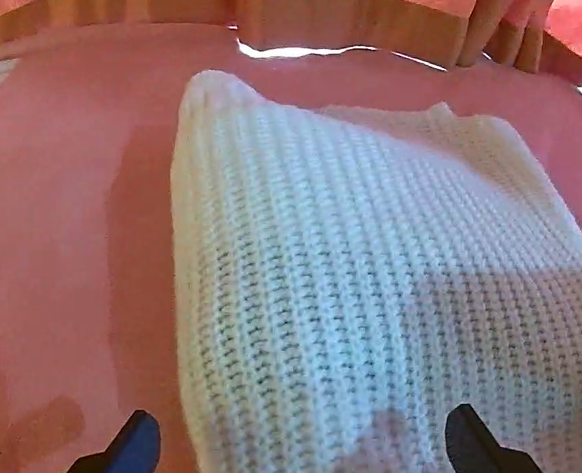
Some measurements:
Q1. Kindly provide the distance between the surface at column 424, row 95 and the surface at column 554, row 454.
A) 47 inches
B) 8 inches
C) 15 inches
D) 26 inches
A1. C)

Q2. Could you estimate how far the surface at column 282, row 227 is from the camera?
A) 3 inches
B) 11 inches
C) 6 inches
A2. C)

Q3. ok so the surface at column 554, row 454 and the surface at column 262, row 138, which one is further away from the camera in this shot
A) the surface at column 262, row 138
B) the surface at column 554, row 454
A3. A)

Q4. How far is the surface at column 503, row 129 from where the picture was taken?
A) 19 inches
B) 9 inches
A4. B)

